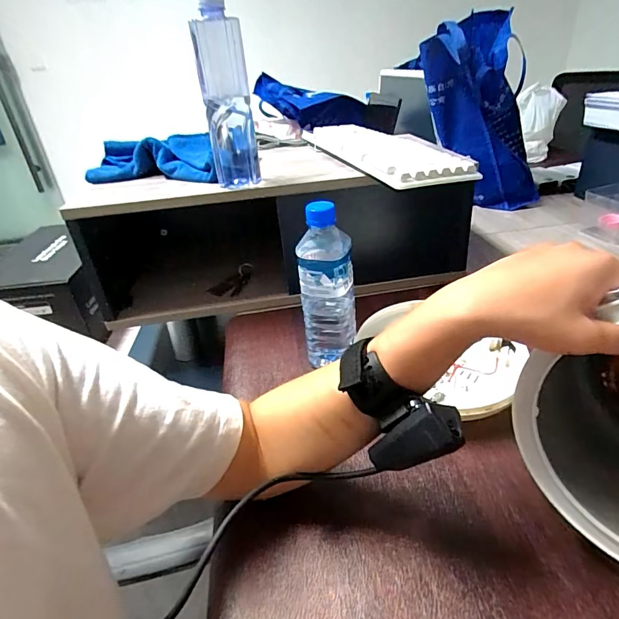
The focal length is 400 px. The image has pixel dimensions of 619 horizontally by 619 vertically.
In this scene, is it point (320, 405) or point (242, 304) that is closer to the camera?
point (320, 405)

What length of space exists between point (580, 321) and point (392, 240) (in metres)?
0.422

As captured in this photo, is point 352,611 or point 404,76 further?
point 404,76

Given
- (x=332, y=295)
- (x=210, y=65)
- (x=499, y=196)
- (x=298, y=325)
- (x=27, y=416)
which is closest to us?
(x=27, y=416)

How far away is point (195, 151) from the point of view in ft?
2.250

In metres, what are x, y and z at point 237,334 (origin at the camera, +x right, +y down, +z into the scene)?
(-0.108, 0.037, 0.618)

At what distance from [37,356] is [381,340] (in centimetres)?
22.5

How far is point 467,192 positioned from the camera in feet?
1.833

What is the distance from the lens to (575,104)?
4.372ft

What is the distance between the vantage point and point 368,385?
0.948 ft

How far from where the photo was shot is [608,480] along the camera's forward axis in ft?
1.172

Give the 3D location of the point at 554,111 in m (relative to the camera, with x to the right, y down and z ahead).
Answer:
(0.881, -0.712, 1.362)

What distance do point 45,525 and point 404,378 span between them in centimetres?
22.7

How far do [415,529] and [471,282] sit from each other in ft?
0.740

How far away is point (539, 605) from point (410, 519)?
0.105 meters

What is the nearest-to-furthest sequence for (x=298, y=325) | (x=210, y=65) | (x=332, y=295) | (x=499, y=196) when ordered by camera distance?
(x=332, y=295) < (x=210, y=65) < (x=298, y=325) < (x=499, y=196)

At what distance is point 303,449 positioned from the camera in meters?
0.332

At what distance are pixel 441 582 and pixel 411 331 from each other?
0.203 metres

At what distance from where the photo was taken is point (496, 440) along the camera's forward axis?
1.381 ft

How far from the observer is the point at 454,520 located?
1.180 ft

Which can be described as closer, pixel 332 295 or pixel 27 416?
pixel 27 416

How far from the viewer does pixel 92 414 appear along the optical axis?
0.270 metres

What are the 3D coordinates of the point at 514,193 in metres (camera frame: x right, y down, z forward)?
(0.541, -0.306, 1.016)
